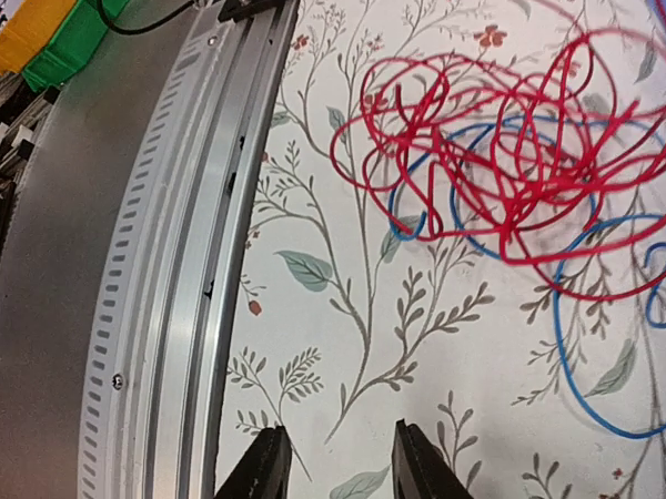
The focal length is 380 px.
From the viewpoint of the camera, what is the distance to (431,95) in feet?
0.576

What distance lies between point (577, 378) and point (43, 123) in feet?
2.406

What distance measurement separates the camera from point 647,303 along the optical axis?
0.349ft

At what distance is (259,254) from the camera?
0.188m

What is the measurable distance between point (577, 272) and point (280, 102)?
0.614 feet

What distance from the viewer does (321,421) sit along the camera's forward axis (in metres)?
0.147

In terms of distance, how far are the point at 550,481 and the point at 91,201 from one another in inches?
14.66

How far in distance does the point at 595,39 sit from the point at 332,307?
0.638 feet

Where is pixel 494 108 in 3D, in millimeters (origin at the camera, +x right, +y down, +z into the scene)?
(76, -66, 158)

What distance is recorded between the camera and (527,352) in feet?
0.402

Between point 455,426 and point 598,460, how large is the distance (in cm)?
5.7

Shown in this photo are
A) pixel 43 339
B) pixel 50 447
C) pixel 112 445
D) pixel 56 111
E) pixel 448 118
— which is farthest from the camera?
pixel 56 111

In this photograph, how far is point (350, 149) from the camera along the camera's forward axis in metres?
0.185

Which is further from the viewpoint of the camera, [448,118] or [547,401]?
[448,118]

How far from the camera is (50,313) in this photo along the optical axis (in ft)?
0.892

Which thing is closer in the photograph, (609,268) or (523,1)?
(609,268)

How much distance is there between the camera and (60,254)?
292 mm

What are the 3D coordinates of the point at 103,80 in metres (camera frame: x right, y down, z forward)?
(-0.298, -0.220, 0.396)

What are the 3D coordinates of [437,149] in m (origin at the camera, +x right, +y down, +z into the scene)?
(0.048, -0.046, 0.164)

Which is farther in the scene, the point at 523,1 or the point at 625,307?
the point at 523,1

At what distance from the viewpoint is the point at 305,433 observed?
14.8 cm

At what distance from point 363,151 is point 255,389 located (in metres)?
0.125

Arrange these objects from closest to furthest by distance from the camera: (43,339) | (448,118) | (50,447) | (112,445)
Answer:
(448,118), (112,445), (50,447), (43,339)
